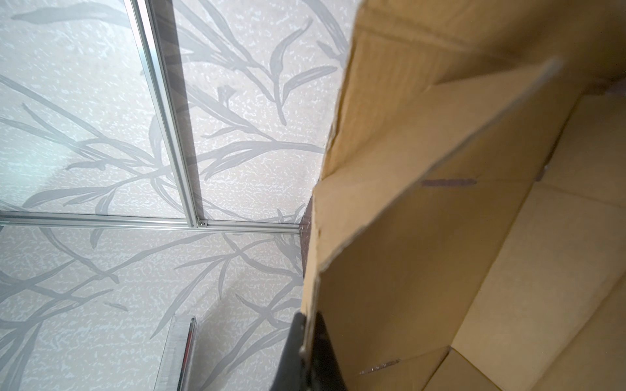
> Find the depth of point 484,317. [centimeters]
19.4 cm.
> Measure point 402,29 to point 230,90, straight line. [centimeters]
47.2 cm.
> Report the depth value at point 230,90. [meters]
0.477 m.
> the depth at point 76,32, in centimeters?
37.8 cm.
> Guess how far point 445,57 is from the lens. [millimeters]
87 mm.
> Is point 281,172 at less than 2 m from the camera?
Yes.
